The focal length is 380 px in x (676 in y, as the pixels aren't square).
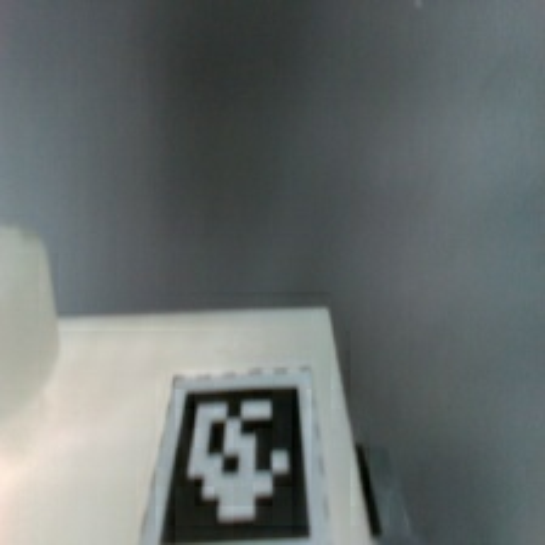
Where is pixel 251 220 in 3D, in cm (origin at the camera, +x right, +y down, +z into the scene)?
(-1.0, -1.1, 15.4)

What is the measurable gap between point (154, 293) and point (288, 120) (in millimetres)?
68

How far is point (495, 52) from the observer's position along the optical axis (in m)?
0.14

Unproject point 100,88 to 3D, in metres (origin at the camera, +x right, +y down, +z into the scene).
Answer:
(-0.063, -0.036, 0.139)

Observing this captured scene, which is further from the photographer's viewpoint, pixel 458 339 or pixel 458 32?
pixel 458 339

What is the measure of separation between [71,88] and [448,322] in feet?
0.52

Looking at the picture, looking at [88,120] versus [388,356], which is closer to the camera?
[88,120]

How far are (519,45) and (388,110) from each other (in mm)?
49

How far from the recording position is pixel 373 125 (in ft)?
0.48

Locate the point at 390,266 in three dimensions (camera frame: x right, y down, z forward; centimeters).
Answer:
(4.8, 0.0, 16.1)

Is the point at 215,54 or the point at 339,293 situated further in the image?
the point at 339,293

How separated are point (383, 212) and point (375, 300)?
0.073 feet

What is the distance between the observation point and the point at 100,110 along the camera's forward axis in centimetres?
14.1

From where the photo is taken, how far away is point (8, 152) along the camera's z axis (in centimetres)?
14.3

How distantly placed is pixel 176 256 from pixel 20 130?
6.1cm

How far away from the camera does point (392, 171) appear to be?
151 millimetres

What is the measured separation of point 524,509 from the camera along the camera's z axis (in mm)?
196

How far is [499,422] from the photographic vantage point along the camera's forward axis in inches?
7.15

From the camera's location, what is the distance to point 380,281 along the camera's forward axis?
0.16 metres

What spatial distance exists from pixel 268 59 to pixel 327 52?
2.1cm

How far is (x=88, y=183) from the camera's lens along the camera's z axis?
147 millimetres
